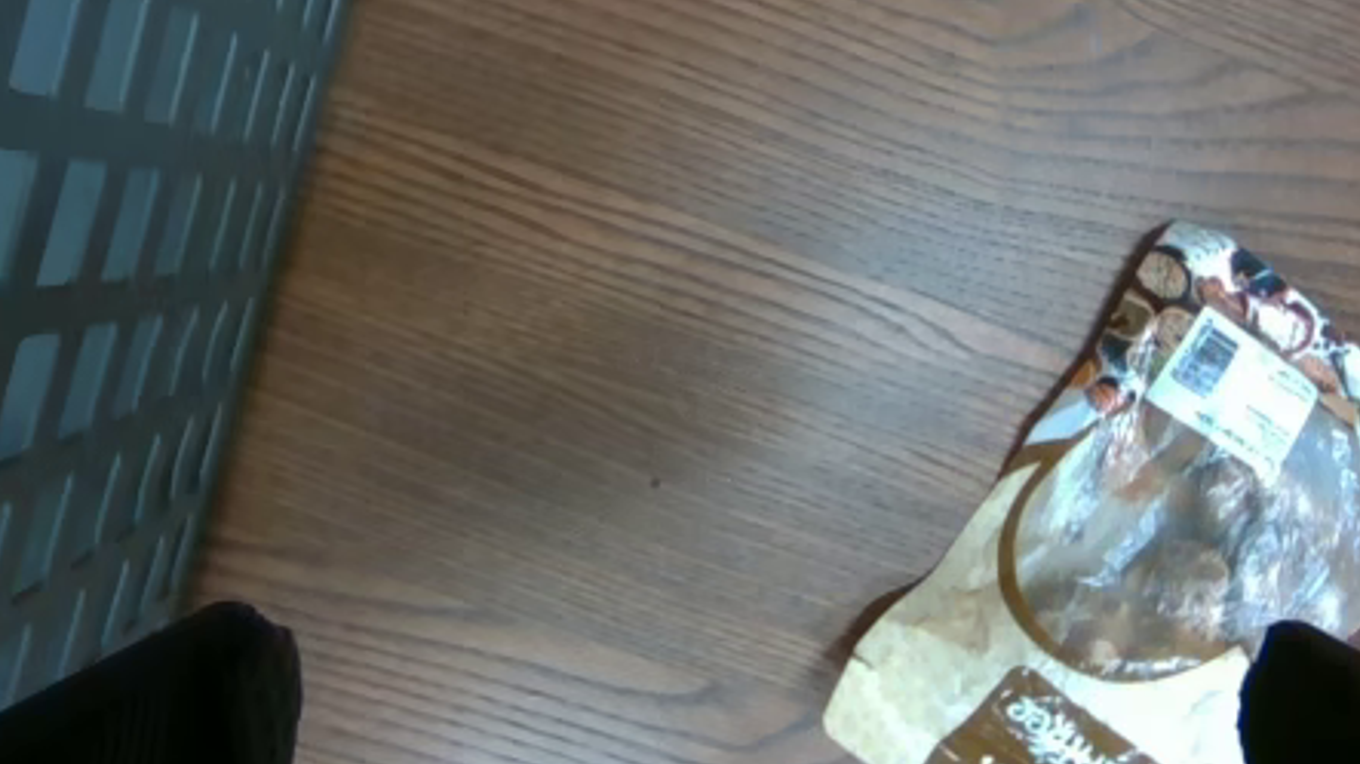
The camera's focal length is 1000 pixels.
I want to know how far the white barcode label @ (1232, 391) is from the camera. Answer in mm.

346mm.

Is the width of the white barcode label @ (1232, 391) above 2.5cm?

Yes.

